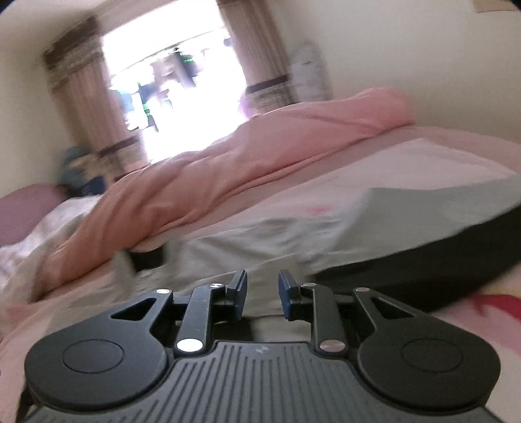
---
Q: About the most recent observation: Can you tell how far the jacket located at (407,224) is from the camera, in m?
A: 0.26 meters.
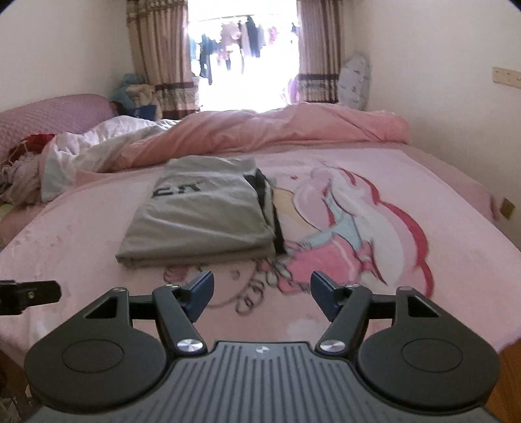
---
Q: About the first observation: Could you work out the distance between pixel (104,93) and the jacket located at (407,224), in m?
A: 2.54 meters.
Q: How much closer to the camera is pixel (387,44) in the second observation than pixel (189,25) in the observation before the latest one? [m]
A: 0.51 meters.
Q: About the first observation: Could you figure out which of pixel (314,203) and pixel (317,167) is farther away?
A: Pixel (317,167).
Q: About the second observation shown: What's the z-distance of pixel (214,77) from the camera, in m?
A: 2.86 meters.
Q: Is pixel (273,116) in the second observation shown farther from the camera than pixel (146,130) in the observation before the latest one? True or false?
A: False.
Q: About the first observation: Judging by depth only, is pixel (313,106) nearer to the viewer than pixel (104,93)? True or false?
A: True.
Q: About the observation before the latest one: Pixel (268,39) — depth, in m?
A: 1.86 meters.
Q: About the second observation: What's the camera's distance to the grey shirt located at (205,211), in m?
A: 0.40 meters.
